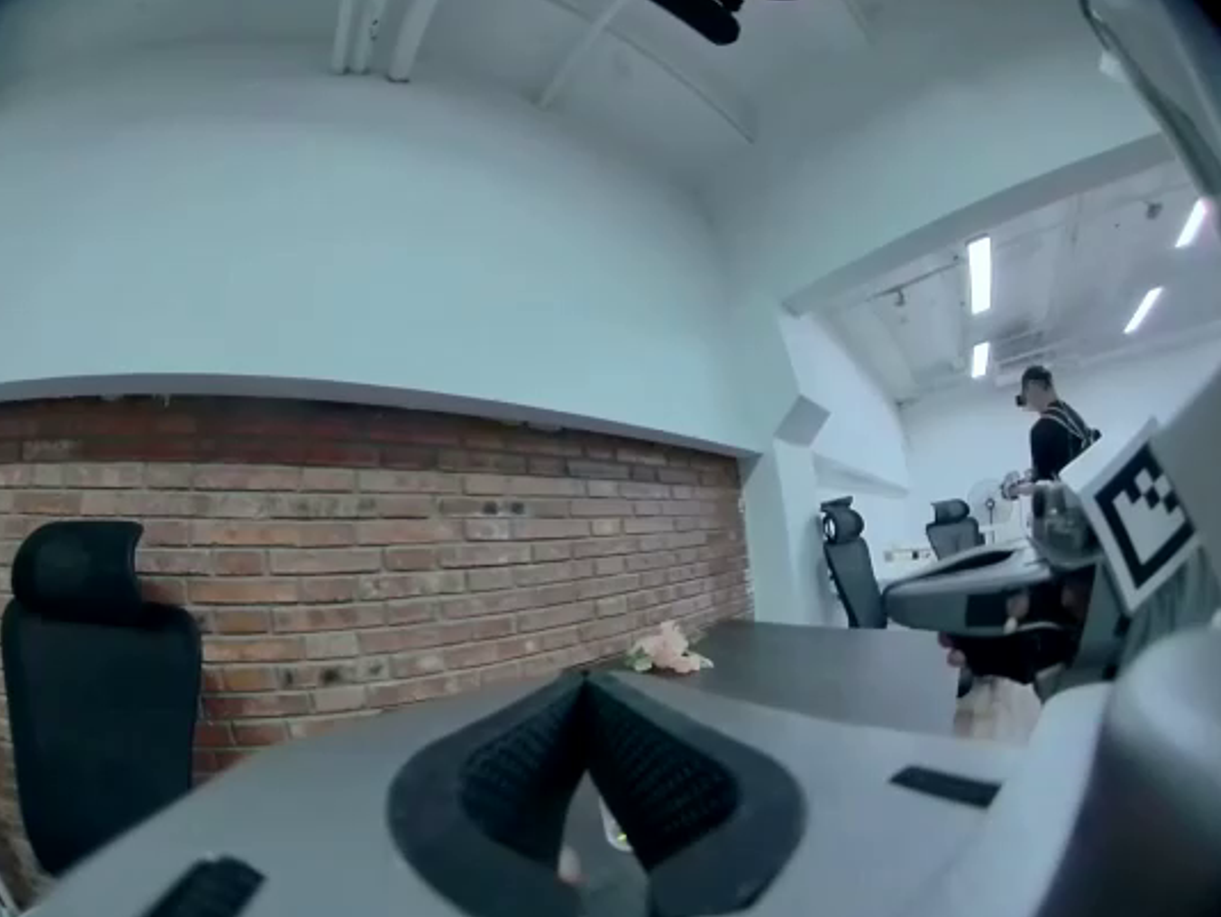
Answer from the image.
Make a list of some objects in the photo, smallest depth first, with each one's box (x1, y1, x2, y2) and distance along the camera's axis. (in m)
pink flower: [629, 622, 711, 675], 0.782 m
black office chair: [821, 496, 887, 629], 1.321 m

